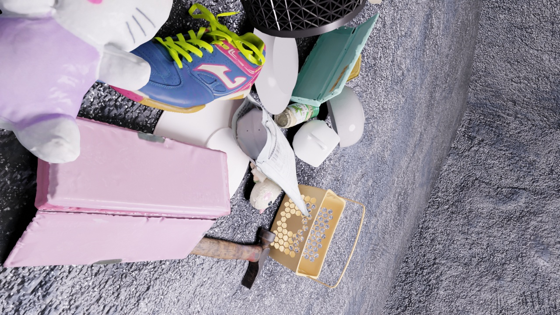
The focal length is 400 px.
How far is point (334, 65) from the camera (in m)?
0.715
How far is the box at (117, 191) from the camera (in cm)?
45.5
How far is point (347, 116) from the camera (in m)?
0.826
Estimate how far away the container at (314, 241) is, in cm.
84.6
